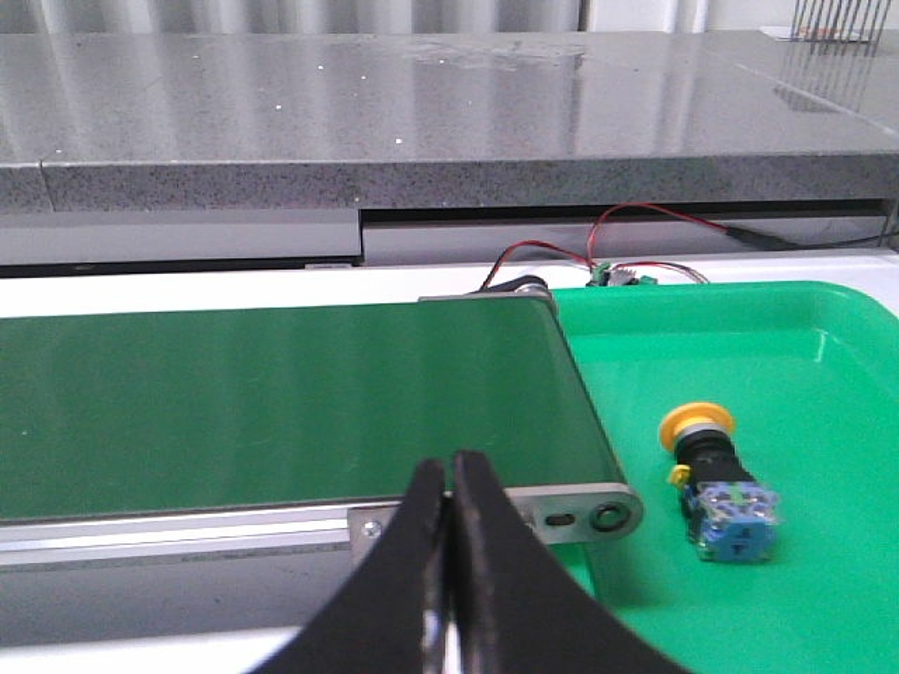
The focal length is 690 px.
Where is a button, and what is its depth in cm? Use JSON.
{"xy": [715, 482], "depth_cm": 31.6}
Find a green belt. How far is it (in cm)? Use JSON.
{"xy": [281, 406], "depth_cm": 31.0}
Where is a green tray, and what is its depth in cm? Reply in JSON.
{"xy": [829, 350], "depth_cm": 44.9}
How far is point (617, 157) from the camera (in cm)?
51.3
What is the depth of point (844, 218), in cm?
56.5
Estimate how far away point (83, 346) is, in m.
0.350
